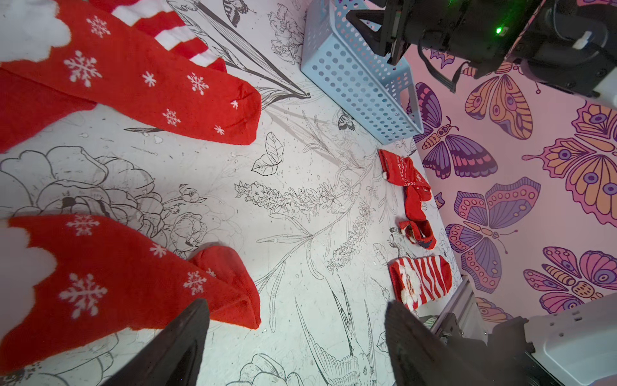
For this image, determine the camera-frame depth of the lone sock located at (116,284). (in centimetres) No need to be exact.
14 centimetres
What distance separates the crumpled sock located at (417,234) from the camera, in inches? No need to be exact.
17 inches
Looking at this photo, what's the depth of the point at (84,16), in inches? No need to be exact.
7 inches
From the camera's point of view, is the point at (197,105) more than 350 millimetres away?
nope
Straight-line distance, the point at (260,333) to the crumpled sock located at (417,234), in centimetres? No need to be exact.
35 centimetres
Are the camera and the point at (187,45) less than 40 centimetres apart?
yep
